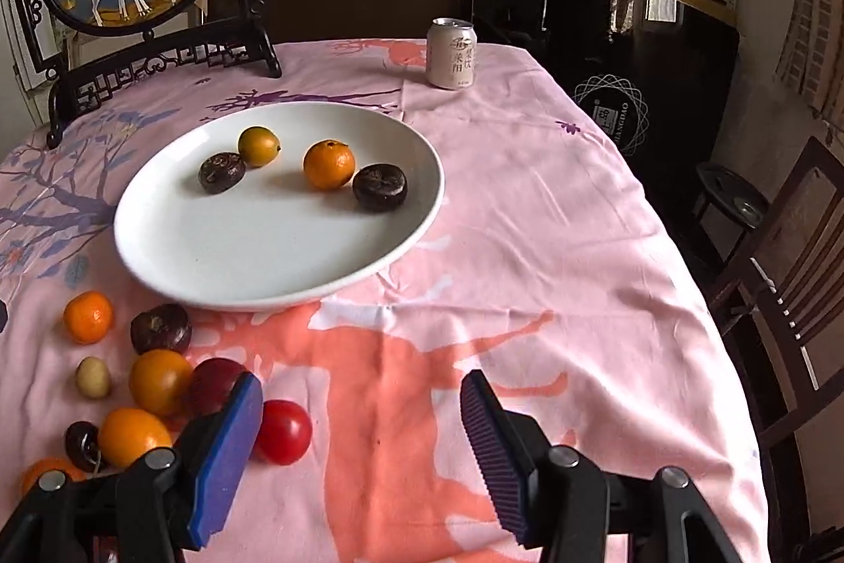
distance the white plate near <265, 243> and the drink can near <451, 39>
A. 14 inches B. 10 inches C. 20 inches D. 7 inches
A.
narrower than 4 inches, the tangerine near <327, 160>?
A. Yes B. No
A.
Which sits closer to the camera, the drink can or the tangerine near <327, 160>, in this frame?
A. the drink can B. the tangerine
B.
